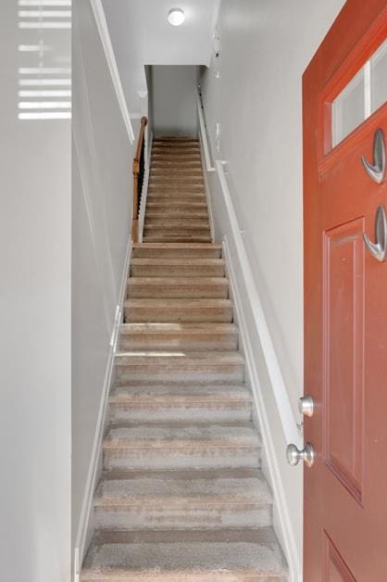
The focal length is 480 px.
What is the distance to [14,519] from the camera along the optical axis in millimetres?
1751

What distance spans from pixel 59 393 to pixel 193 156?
6.04 m

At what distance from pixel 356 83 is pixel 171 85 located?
758 cm

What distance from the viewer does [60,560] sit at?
175 centimetres

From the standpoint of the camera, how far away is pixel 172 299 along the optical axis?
3720mm

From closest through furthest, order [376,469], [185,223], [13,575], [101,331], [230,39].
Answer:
[376,469], [13,575], [101,331], [230,39], [185,223]

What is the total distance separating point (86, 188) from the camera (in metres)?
2.13

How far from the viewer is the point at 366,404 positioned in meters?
0.93

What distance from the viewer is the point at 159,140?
771 cm

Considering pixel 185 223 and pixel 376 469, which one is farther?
pixel 185 223

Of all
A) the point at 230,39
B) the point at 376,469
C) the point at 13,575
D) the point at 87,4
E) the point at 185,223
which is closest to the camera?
the point at 376,469

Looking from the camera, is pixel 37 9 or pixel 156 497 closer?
pixel 37 9

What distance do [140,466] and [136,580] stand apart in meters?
0.60

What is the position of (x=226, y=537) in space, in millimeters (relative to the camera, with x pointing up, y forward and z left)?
(-1074, 2133, -143)

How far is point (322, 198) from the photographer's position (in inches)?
46.4

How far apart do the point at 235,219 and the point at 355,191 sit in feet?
7.83

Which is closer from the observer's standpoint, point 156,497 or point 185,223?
point 156,497

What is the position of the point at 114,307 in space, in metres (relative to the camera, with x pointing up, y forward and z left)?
(-0.11, 3.14, 0.52)

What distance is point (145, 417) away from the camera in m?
2.66

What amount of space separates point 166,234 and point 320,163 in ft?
14.1

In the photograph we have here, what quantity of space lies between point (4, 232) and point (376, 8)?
140cm

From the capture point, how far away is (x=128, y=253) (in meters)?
4.03

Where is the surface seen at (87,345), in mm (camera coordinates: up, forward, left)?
(-239, 2128, 469)
